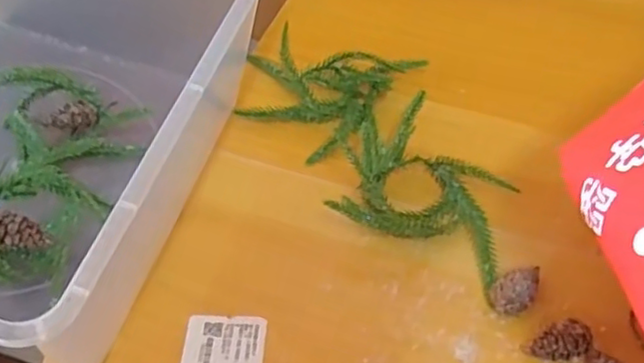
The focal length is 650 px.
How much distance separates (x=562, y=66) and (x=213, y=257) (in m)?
0.340

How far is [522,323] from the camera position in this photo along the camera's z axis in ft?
1.263

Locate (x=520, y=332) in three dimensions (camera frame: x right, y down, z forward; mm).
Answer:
(117, 89, 381)

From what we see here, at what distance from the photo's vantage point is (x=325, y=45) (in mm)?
581

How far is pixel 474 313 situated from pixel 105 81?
331 millimetres

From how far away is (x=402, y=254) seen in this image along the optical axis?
41.8 cm

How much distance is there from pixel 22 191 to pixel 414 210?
25.6 centimetres

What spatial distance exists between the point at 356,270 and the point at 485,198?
0.102 metres

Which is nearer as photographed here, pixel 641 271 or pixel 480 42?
pixel 641 271

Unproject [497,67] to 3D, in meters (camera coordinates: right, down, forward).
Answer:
(0.156, -0.101, 0.572)

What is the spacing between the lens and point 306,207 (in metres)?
0.448

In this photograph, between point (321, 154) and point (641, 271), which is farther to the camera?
point (321, 154)

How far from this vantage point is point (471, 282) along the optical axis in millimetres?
402

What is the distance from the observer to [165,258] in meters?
0.427

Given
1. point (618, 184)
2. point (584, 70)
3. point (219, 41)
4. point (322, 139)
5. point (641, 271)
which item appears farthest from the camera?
point (584, 70)

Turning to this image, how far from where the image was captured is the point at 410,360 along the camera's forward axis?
1.224ft

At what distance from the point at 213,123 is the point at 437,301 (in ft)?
0.677

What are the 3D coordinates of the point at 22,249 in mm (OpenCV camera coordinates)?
(-188, 43, 405)

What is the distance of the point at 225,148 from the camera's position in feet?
1.567

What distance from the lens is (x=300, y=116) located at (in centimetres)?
49.2

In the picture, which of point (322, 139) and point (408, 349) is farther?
point (322, 139)

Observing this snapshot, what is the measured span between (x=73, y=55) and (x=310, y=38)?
201 mm

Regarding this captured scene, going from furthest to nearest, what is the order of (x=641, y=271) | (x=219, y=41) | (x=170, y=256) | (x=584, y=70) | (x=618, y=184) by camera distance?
(x=584, y=70) → (x=170, y=256) → (x=219, y=41) → (x=618, y=184) → (x=641, y=271)
